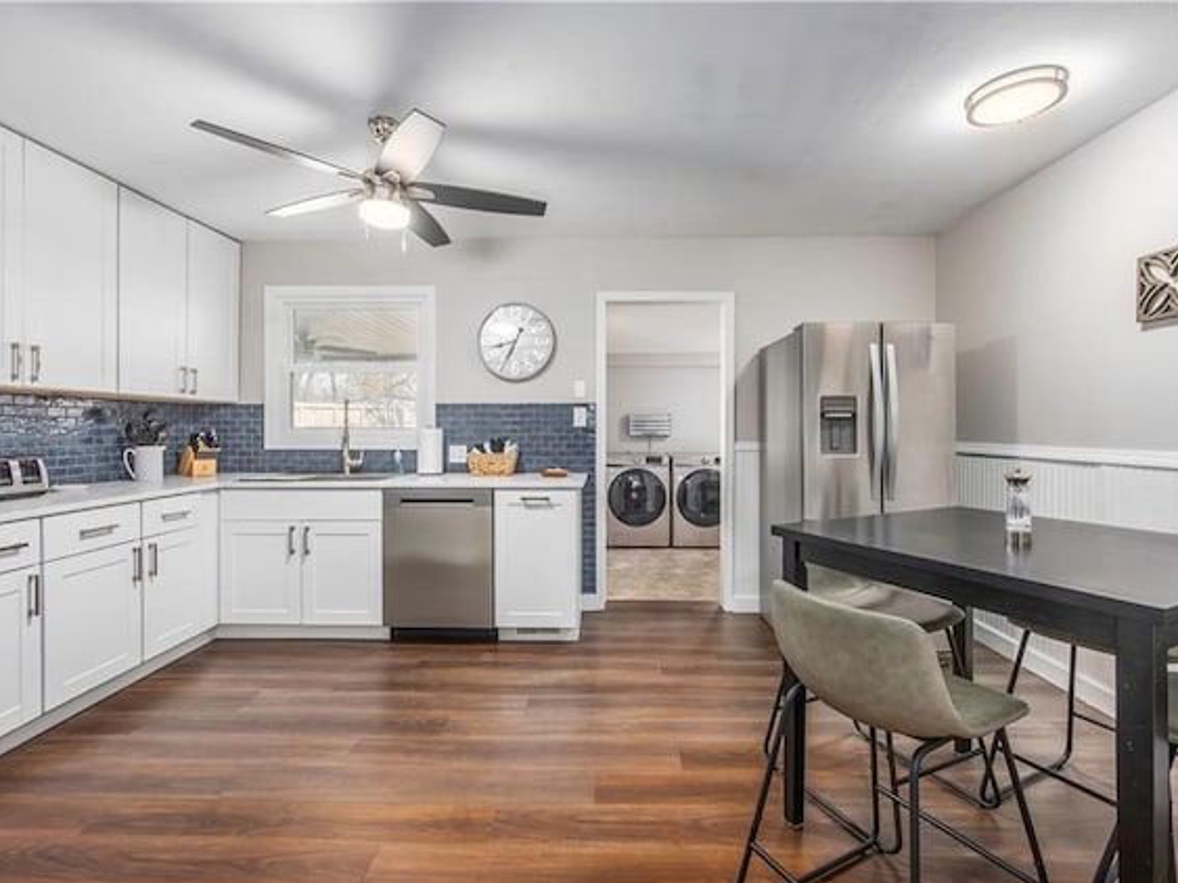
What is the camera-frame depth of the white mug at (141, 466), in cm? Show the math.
Edges: (122, 463), (164, 463)
Real span across the view ≈ 22.0 cm
Span in pixels = 164 - 122 = 42 px
Focal length ≈ 580 px
Distance from the camera = focal length * real span / span in pixels = 580 * 22.0 / 42 = 303.8 cm
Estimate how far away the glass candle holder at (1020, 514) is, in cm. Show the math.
Edges: (1017, 469), (1018, 550)
Real span across the view ≈ 19.8 cm
Span in pixels = sqrt((1018 - 1017)^2 + (550 - 469)^2) = 81 px
Distance from the camera = focal length * real span / span in pixels = 580 * 19.8 / 81 = 141.8 cm
